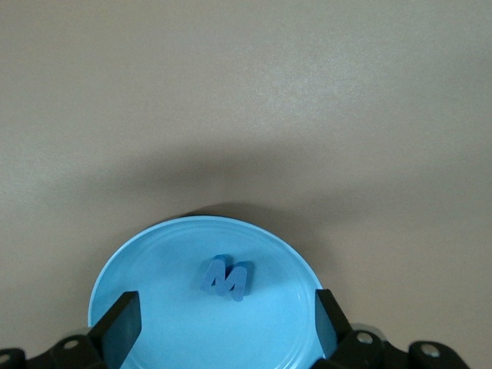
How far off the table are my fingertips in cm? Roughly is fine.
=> The drop is 9 cm.
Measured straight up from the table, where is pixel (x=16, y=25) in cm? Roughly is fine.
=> It's 0 cm up.
